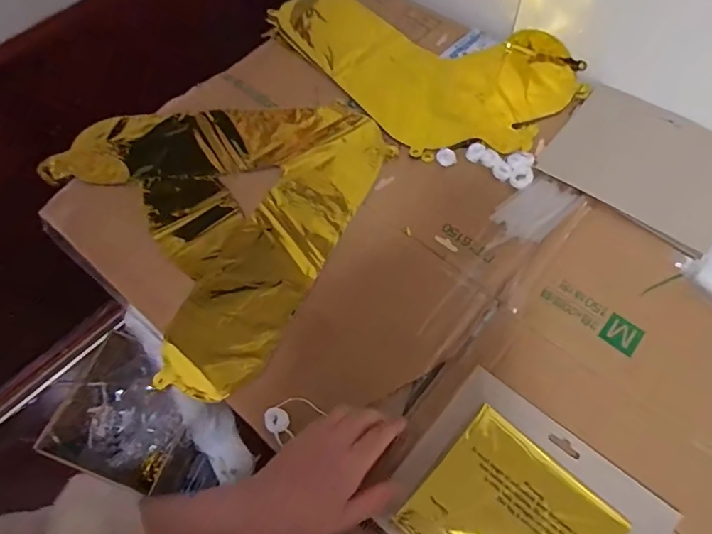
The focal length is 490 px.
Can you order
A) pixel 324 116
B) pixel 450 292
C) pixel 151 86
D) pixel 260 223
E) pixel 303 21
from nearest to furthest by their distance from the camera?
pixel 450 292, pixel 260 223, pixel 324 116, pixel 303 21, pixel 151 86

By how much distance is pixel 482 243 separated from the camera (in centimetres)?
52.6

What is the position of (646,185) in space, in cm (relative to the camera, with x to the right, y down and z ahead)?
(33.0, -9.2, 55.6)

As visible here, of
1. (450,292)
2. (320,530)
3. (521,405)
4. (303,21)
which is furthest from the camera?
(303,21)

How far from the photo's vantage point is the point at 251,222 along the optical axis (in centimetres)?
54.9

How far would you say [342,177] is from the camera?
0.57 meters

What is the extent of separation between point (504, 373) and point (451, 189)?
215 mm

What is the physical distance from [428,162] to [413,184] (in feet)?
0.12

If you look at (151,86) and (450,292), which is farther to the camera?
(151,86)

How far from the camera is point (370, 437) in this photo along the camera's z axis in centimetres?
39.8

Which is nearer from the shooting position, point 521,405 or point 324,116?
point 521,405

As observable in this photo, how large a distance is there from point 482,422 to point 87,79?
3.041 ft

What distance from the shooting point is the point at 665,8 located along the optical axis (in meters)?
0.56

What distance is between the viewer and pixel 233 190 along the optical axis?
0.58 meters

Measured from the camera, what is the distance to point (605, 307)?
19.08 inches

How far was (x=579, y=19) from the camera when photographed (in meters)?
0.61

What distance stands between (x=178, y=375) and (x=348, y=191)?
0.27 metres

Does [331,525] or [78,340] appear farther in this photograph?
[78,340]

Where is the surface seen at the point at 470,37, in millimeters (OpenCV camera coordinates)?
(163, -326, 697)

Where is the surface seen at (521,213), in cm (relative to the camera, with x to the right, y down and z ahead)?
(18.2, -5.9, 53.8)

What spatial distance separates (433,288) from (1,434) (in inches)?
55.21

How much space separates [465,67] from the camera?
0.66 m

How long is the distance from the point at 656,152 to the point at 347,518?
0.53 m
